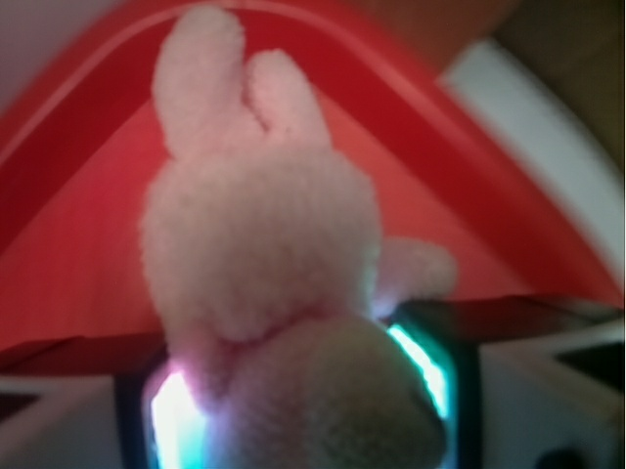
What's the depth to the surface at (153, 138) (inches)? Its depth is about 4.5 in.
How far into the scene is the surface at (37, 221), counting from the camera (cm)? Close to 11.0 cm.
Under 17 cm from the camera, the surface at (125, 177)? Yes.
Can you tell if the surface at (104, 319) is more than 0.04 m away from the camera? Yes.
